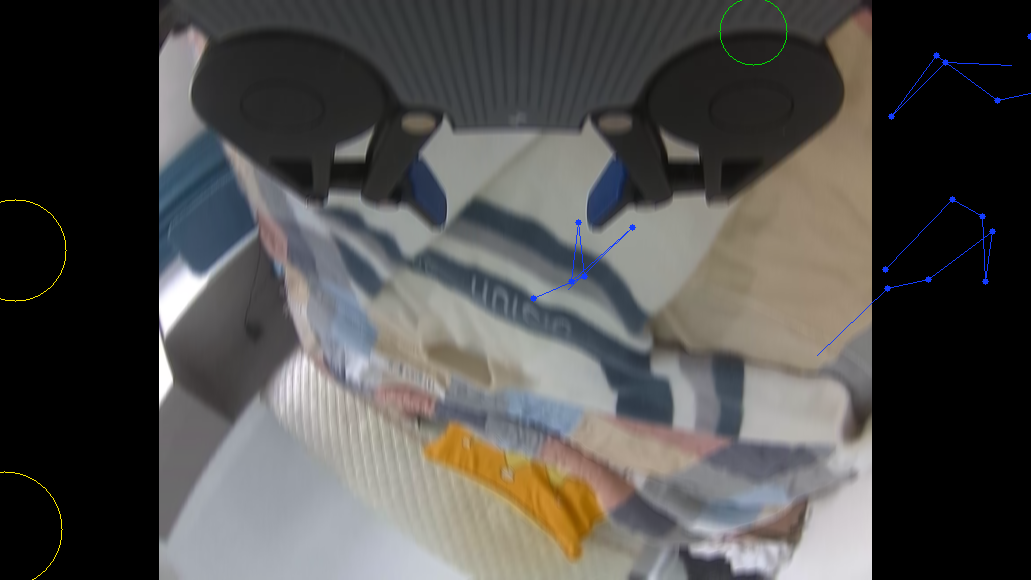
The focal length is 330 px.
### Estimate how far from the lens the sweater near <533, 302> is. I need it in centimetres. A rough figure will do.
37 cm

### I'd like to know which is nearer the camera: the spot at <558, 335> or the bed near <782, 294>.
the bed near <782, 294>

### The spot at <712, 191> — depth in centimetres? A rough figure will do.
8 cm

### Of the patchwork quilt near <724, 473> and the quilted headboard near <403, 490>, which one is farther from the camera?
the quilted headboard

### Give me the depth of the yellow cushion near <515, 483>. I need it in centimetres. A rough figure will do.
97 cm

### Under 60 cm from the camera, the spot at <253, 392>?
no

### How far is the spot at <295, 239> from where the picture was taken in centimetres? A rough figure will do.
77 cm

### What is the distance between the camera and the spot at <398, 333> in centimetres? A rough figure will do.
79 cm

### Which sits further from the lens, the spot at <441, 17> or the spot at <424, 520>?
the spot at <424, 520>

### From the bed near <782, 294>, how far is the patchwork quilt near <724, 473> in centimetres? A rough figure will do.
45 cm

